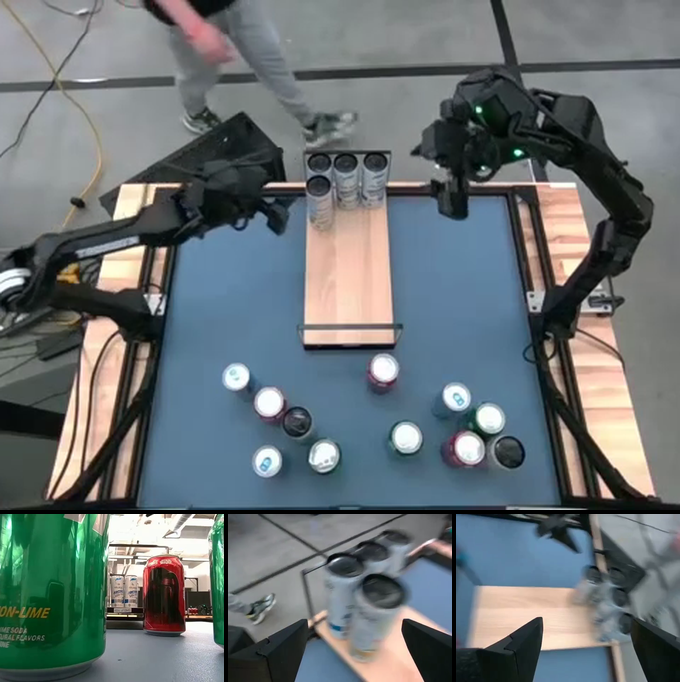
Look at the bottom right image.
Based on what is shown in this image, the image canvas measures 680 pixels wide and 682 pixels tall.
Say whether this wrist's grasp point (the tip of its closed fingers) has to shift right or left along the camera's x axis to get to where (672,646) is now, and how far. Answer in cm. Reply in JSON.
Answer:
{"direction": "right", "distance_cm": 3.1}

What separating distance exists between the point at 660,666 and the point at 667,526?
3.036 metres

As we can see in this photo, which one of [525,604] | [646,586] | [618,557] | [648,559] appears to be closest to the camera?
[525,604]

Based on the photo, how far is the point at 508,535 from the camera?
2.007ft

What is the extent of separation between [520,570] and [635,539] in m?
1.978

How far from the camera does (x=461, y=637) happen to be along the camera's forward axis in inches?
17.19

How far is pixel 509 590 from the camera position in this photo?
1.561 ft

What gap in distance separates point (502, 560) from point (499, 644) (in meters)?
0.562

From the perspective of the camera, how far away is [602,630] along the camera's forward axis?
1.321 ft

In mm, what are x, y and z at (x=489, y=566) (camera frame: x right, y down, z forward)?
(-277, -111, 542)

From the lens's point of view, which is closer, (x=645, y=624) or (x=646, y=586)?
(x=645, y=624)

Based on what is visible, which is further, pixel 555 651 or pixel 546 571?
pixel 546 571

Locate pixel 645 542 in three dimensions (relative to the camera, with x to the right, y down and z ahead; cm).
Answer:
(108.8, -78.4, 206.6)

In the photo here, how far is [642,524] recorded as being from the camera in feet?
7.382

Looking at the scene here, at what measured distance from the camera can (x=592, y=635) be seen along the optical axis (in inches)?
18.54

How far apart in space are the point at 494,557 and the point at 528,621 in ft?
0.939

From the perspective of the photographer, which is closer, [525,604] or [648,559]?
[525,604]

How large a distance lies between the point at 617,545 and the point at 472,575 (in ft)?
3.164

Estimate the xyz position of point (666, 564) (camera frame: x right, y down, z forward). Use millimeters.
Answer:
(1305, -442, 1934)

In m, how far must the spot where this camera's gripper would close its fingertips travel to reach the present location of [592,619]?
0.373

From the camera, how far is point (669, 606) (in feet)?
5.331

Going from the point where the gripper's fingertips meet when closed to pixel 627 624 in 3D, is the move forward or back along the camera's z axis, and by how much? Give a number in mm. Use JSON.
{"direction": "forward", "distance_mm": 228}

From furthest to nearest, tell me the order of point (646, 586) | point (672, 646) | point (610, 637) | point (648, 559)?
point (648, 559)
point (646, 586)
point (610, 637)
point (672, 646)

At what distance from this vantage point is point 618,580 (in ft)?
1.257

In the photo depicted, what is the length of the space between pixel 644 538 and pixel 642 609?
3.860ft

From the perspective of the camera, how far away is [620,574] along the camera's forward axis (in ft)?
1.300

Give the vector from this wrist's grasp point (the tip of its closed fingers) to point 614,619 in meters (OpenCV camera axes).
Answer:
(0.094, 0.032, 0.240)
